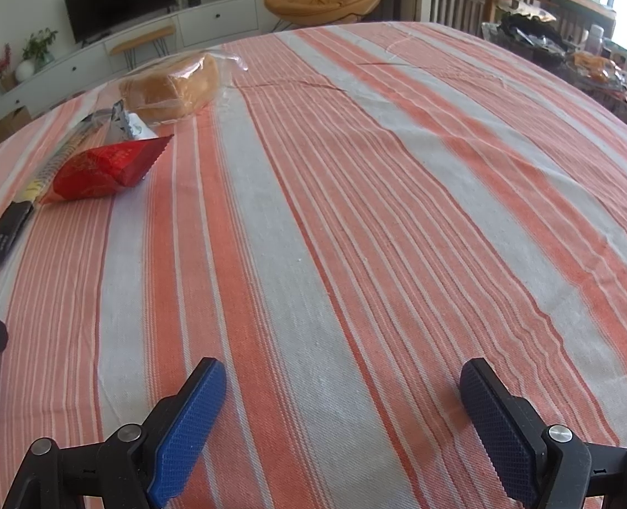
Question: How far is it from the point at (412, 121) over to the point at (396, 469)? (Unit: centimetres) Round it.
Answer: Around 22 cm, point to point.

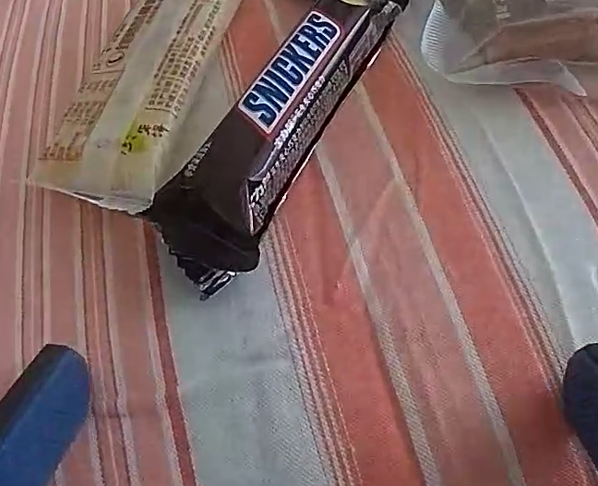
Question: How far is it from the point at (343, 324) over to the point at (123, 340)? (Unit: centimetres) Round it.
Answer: Around 5 cm, point to point.

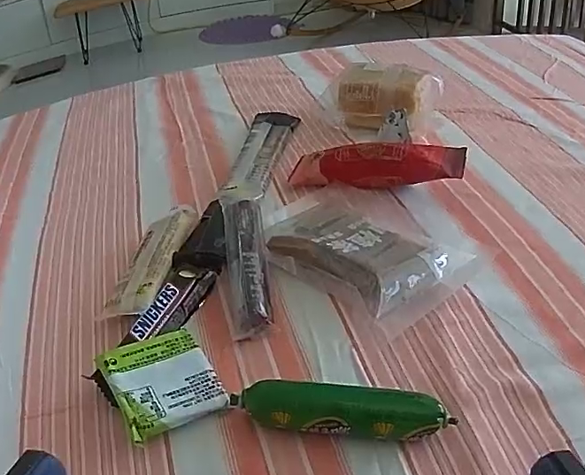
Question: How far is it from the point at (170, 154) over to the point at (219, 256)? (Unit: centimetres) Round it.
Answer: Around 19 cm, point to point.

